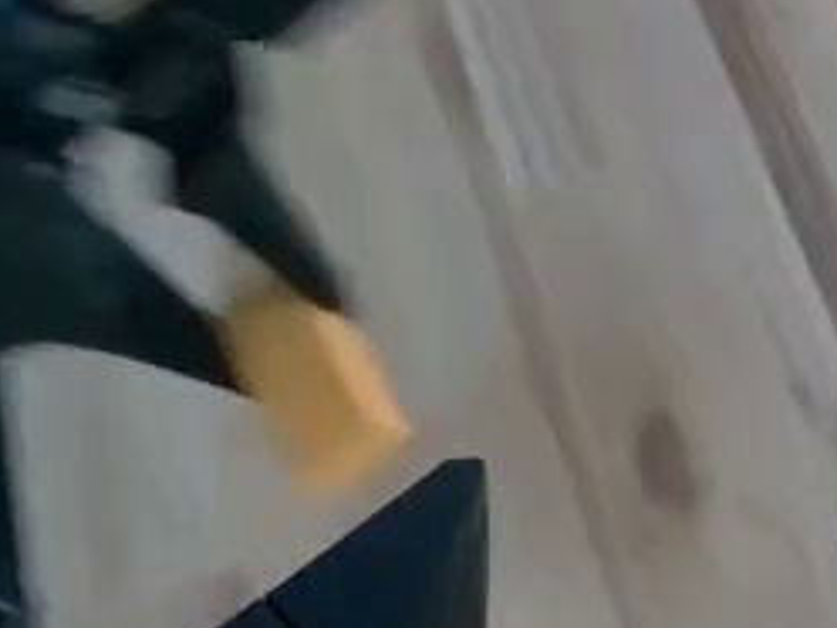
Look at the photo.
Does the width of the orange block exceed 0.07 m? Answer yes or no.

No

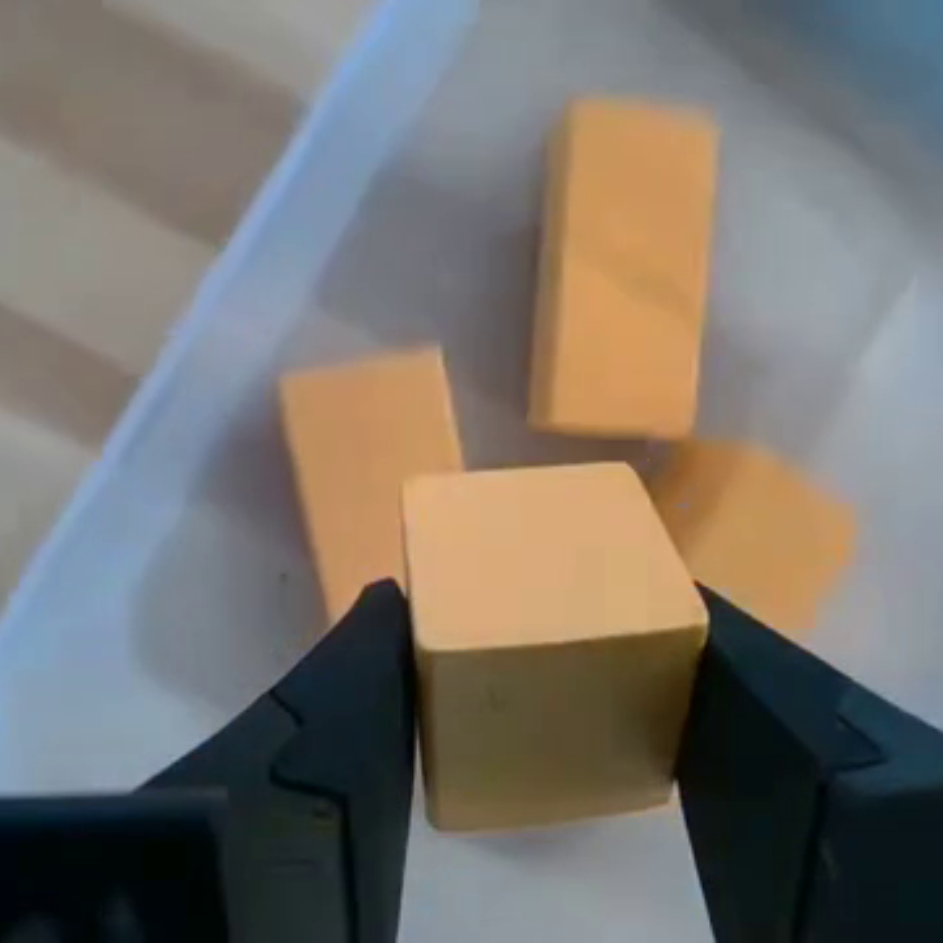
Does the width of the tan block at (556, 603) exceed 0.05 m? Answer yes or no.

No

